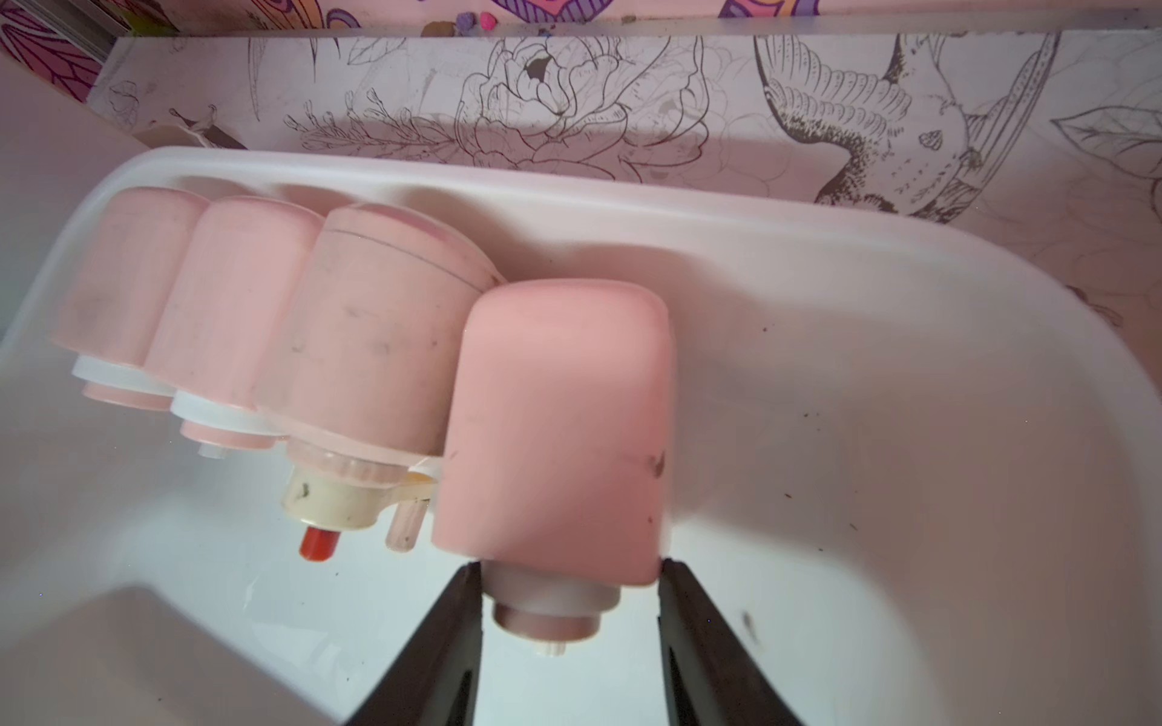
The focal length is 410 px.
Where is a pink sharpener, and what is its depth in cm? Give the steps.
Pixel: (552, 415)
Endpoints: (444, 448), (666, 477)
Size in pixels = √((666 − 444)² + (477 − 448)²) = 224 px
Physical size ≈ 4.7 cm
Depth = focal length × physical size / size in pixels = 410 × 4.7 / 224 = 8.6 cm
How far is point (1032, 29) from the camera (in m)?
0.173
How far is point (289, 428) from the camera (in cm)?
9.9
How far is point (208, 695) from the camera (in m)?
0.187
